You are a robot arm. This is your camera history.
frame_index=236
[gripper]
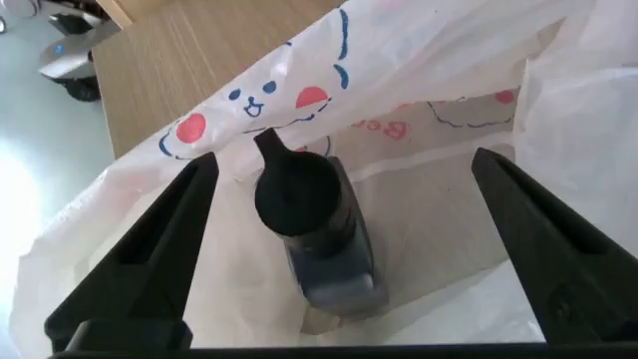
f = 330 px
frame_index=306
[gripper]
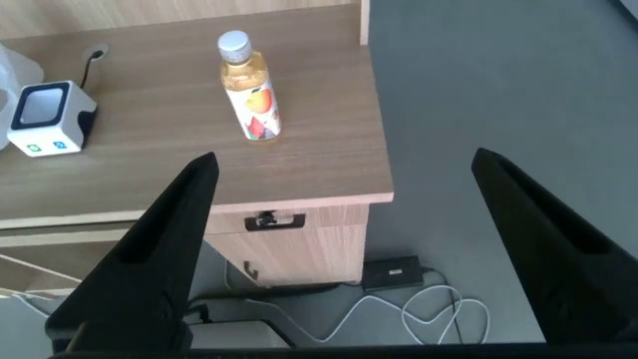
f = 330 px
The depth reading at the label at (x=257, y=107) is 0.461 meters.
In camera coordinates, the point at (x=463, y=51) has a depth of 1.632 meters.
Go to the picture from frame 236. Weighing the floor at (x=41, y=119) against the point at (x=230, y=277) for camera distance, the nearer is the point at (x=230, y=277).
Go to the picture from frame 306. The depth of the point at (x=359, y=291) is 1.095 meters.
